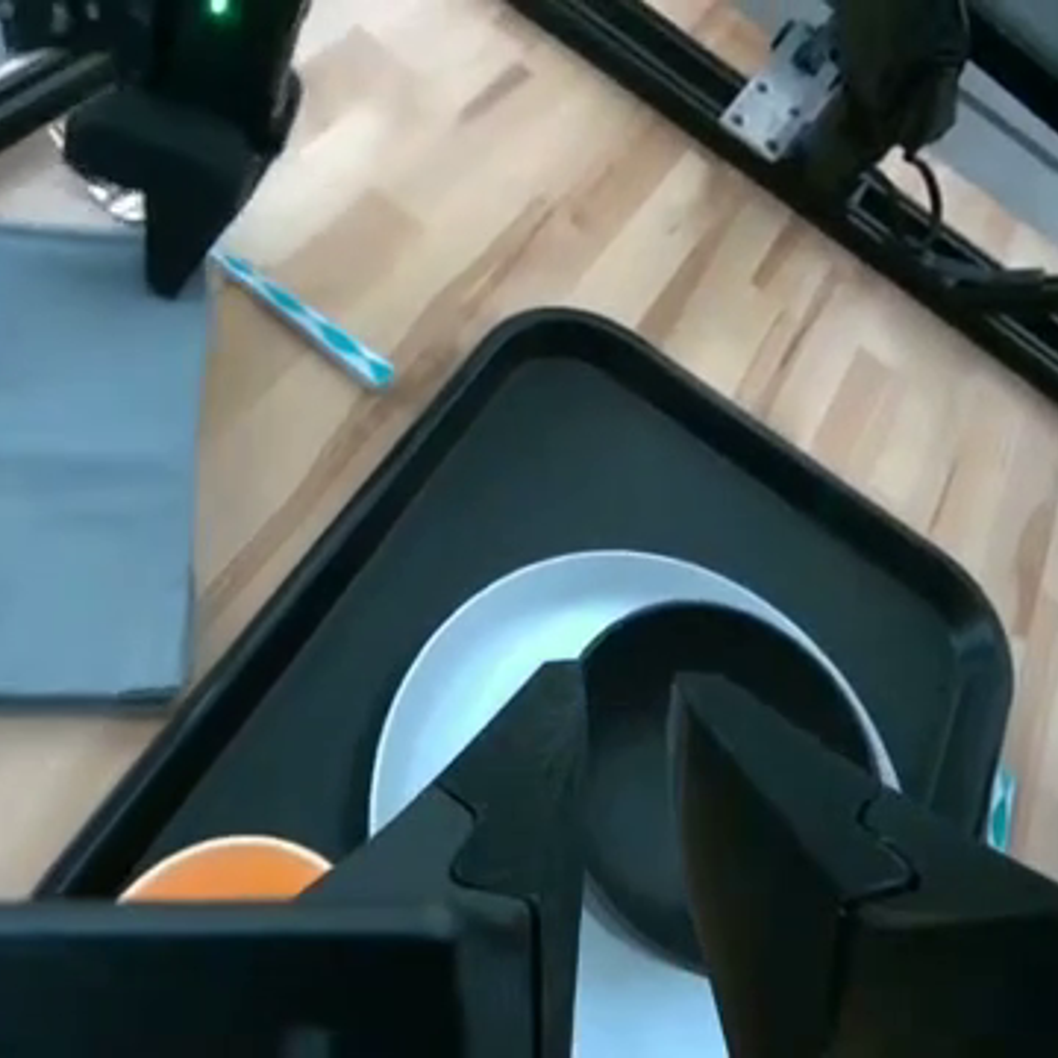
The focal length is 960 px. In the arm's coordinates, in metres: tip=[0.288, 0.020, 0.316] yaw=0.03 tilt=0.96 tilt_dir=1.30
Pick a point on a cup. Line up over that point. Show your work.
Cup: pixel (245, 865)
Going straight down, the gripper lands at: (255, 995)
Gap right in the image ≈ -0.019 m
Gap up in the image ≈ 0.029 m
Image right, in the arm's axes = (cos(yaw), sin(yaw)) = (cos(0.03), sin(0.03)) = (1.000, 0.030)
Image up, in the arm's axes = (-sin(yaw), cos(yaw)) = (-0.030, 1.000)
Move = gap right × image right + gap up × image up = -0.019 × (1.000, 0.030) + 0.029 × (-0.030, 1.000) = (-0.020, 0.028) m
Goal = tip + move = (0.288, 0.020) + (-0.020, 0.028) = (0.268, 0.048) m
Distance to move = √((-0.020)² + 0.028²) = 0.034 m
Lined up to begin with (within 0.02 m)? 0.034 ≥ 0.02, so no
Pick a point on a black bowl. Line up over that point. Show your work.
Black bowl: pixel (683, 636)
Going straight down, the gripper lands at: (255, 995)
Gap right in the image ≈ 0.155 m
Gap up in the image ≈ 0.145 m
Image right, in the arm's axes = (cos(yaw), sin(yaw)) = (cos(0.03), sin(0.03)) = (1.000, 0.030)
Image up, in the arm's axes = (-sin(yaw), cos(yaw)) = (-0.030, 1.000)
Move = gap right × image right + gap up × image up = 0.155 × (1.000, 0.030) + 0.145 × (-0.030, 1.000) = (0.151, 0.150) m
Goal = tip + move = (0.288, 0.020) + (0.151, 0.150) = (0.439, 0.170) m
Distance to move = √(0.151² + 0.150²) = 0.213 m
Lined up to begin with (within 0.02 m)? 0.213 ≥ 0.02, so no
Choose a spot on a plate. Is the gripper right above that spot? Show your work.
Plate: pixel (524, 627)
Going straight down, the gripper lands at: (255, 995)
Gap right in the image ≈ 0.100 m
Gap up in the image ≈ 0.164 m
Image right, in the arm's axes = (cos(yaw), sin(yaw)) = (cos(0.03), sin(0.03)) = (1.000, 0.030)
Image up, in the arm's axes = (-sin(yaw), cos(yaw)) = (-0.030, 1.000)
Move = gap right × image right + gap up × image up = 0.100 × (1.000, 0.030) + 0.164 × (-0.030, 1.000) = (0.095, 0.167) m
Goal = tip + move = (0.288, 0.020) + (0.095, 0.167) = (0.383, 0.187) m
Distance to move = √(0.095² + 0.167²) = 0.192 m
Lined up (within 0.02 m)? 0.192 ≥ 0.02, so no
